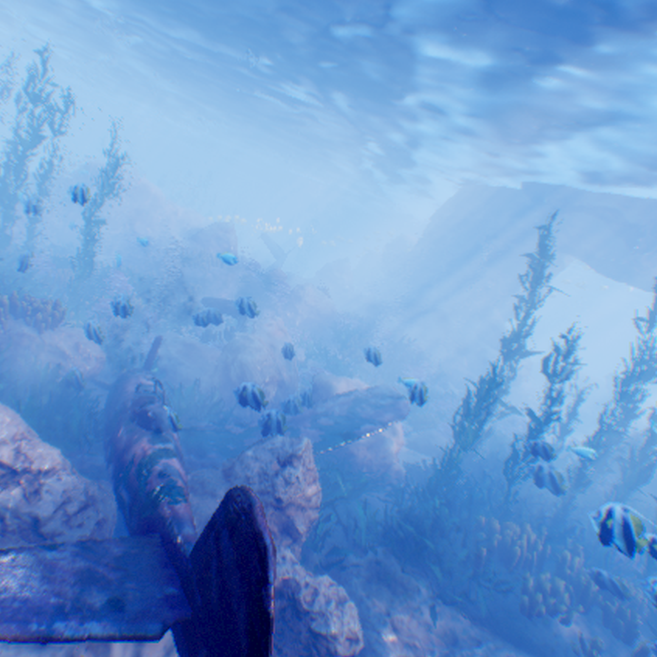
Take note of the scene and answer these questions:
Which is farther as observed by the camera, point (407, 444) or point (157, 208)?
point (157, 208)

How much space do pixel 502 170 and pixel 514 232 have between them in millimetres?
4345

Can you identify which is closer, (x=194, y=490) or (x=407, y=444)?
(x=194, y=490)

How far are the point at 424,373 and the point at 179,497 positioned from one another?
19776 mm

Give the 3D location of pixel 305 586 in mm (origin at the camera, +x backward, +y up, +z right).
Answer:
(-7267, -3568, -369)

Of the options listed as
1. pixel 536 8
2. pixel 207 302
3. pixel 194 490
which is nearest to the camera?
pixel 194 490

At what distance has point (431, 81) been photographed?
61.3ft

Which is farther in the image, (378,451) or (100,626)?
(378,451)

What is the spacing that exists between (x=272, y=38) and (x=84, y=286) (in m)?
12.8

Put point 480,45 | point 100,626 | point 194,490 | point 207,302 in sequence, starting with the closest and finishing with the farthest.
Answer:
1. point 100,626
2. point 194,490
3. point 480,45
4. point 207,302

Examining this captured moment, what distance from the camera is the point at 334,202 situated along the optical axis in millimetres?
71581

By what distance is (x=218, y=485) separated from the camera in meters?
8.43

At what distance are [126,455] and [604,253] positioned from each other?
28.5 metres

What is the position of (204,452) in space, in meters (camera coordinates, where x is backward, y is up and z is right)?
(-10.63, -2.61, -2.69)

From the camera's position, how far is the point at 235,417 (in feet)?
47.5

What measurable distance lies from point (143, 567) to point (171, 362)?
1164 centimetres

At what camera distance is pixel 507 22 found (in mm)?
13034

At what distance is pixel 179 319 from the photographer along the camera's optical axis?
21158 millimetres

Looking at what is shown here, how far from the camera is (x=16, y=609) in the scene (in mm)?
3924

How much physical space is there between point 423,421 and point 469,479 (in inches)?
207

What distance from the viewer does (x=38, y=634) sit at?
12.5 ft

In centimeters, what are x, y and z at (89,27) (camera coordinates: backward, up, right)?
(-2755, 1830, -1453)

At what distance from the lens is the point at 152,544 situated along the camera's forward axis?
5399mm
